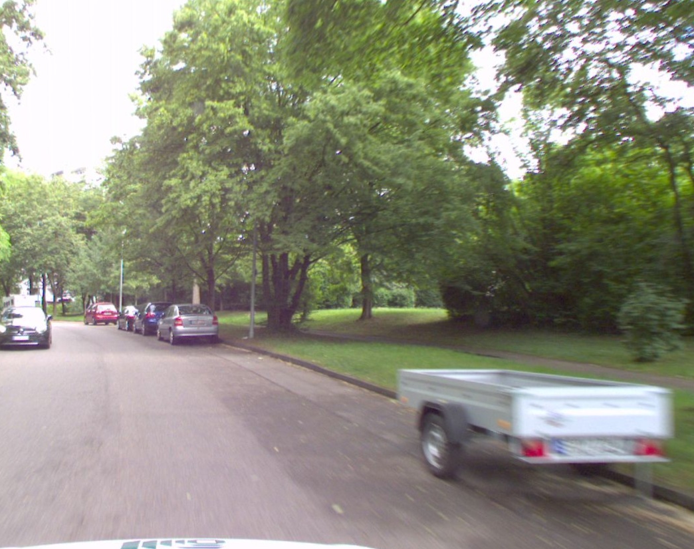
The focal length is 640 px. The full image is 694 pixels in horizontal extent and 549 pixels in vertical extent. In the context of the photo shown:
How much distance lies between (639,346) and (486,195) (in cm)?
597

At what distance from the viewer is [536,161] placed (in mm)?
26847

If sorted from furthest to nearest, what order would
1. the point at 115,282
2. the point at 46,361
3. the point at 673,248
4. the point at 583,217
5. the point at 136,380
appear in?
1. the point at 115,282
2. the point at 583,217
3. the point at 673,248
4. the point at 46,361
5. the point at 136,380

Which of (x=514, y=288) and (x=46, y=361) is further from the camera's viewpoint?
(x=514, y=288)

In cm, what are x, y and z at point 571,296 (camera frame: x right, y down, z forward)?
(780, 87, 2749)

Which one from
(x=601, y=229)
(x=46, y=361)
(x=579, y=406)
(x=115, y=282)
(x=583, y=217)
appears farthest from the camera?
(x=115, y=282)

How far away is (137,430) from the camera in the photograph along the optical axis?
7.16 meters

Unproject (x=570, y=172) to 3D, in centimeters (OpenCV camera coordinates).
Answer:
(736, -356, 2631)

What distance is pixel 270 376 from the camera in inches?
495

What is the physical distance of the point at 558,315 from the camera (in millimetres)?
25043

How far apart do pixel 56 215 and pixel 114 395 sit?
203 ft

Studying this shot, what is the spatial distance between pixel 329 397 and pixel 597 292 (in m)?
13.8

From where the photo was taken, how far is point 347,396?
10349mm

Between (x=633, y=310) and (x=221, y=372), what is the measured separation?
9.66 meters

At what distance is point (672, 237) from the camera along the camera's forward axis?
68.4 ft

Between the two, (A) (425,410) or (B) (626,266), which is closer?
(A) (425,410)

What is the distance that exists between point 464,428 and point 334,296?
34075mm

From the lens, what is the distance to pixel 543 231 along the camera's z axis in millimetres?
26117

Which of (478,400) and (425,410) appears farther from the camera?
(425,410)

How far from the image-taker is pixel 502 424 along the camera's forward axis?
534cm

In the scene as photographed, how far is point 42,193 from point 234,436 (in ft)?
213

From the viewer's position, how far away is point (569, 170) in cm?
2634

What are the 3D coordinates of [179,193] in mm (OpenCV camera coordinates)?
(-4910, -2356, 18300)
